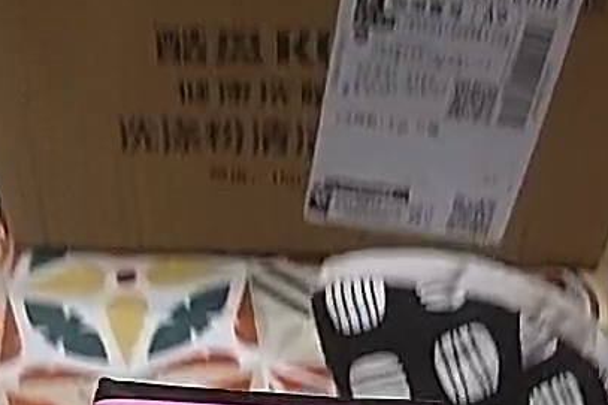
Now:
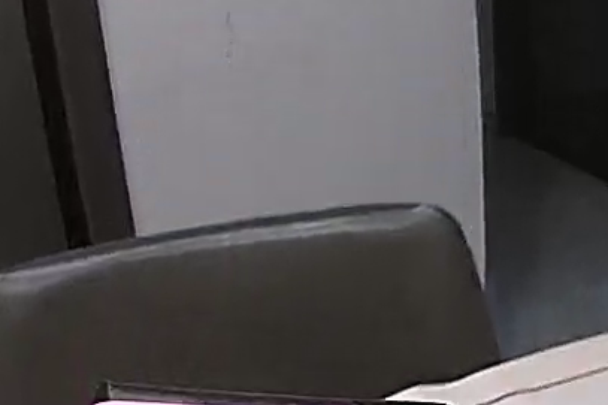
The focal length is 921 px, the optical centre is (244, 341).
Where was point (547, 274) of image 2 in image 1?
out of view
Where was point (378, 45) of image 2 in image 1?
out of view
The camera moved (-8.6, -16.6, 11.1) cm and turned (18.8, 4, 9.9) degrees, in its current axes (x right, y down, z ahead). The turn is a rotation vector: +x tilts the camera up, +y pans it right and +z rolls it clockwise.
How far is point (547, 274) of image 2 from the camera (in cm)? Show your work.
Match in image 1: out of view, so can't triangulate
Estimated depth ≈ 232.1 cm
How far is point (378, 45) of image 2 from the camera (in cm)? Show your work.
Match in image 1: out of view, so can't triangulate
Estimated depth ≈ 132.0 cm
